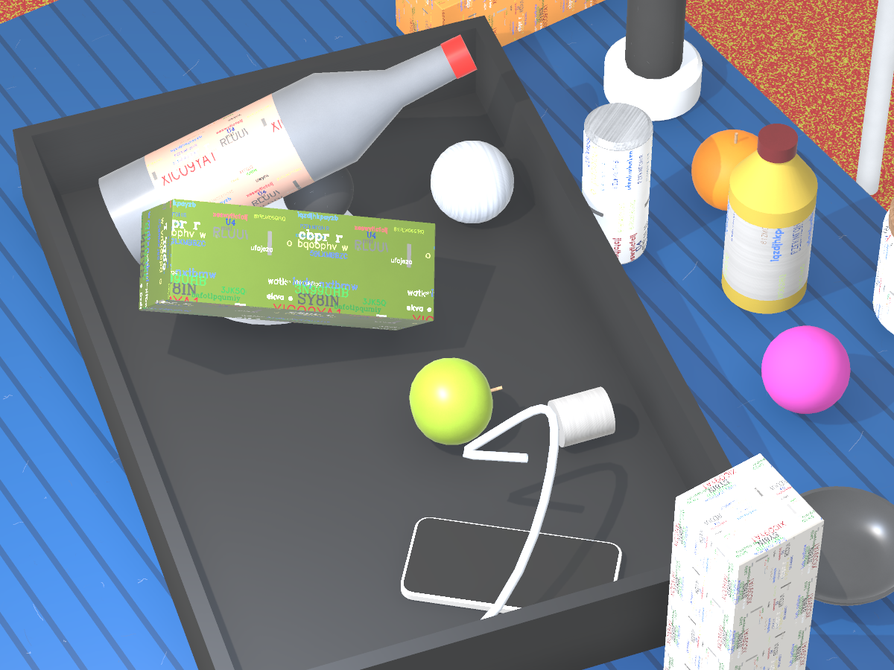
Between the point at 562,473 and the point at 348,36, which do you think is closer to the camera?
the point at 562,473

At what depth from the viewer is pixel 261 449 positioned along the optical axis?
2.308 m

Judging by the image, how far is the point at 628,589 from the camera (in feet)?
6.964

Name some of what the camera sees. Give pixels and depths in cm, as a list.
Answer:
- bottle (769,225): 233.0 cm
- cylinder (583,416): 228.4 cm

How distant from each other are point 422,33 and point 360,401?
1.151 ft

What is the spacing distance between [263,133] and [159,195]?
9.3 cm

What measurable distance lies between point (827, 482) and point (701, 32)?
1.755m

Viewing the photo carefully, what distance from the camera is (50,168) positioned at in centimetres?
247.0

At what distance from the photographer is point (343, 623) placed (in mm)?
2195

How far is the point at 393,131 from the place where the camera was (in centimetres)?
254.3

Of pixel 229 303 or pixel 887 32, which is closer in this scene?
pixel 229 303

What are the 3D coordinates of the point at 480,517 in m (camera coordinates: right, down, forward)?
(0.024, 0.134, 2.261)

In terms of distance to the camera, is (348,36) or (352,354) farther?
(348,36)

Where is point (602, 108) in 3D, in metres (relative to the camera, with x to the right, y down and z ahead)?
(0.120, -0.175, 2.368)

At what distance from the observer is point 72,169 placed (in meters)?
2.479

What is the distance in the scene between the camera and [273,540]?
2.248 meters

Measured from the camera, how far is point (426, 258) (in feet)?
7.652

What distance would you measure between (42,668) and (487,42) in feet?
2.180
